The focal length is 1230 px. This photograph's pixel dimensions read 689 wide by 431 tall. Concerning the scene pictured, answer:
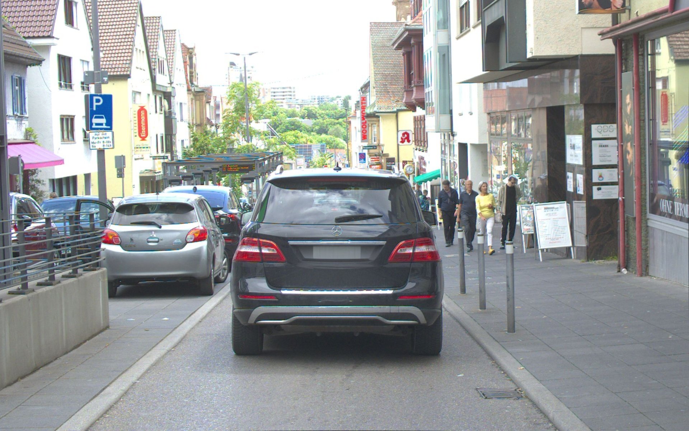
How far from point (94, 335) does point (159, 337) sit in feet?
2.52

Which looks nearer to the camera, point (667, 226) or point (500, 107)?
point (667, 226)

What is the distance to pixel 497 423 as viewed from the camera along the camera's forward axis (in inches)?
321

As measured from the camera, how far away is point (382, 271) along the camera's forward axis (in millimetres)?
10419

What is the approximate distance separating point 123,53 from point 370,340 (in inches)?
2507

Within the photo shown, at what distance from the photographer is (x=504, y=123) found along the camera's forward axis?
3455 centimetres

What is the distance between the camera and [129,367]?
34.4 ft

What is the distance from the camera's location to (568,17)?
21728 millimetres

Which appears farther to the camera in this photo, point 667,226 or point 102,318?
point 667,226

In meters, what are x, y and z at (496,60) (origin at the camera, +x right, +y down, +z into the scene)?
(3.25, -3.16, 25.98)

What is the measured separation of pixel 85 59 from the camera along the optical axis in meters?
57.3

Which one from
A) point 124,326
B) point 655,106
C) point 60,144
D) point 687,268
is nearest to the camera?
point 124,326

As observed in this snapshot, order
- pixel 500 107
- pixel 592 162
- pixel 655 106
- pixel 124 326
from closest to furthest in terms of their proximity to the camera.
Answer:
1. pixel 124 326
2. pixel 655 106
3. pixel 592 162
4. pixel 500 107

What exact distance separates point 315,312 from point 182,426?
8.35 ft

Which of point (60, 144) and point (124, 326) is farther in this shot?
point (60, 144)

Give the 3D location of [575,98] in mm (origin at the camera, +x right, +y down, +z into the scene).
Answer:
(4406, -2105, 23257)

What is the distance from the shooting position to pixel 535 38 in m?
22.5

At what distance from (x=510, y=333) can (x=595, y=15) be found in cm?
683

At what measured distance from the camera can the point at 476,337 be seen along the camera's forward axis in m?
13.0

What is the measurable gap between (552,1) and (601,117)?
2.23 metres

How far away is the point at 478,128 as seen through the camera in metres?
40.7

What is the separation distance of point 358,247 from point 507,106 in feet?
75.3

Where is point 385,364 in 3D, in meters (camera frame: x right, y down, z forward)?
(0.38, 1.35, 10.94)
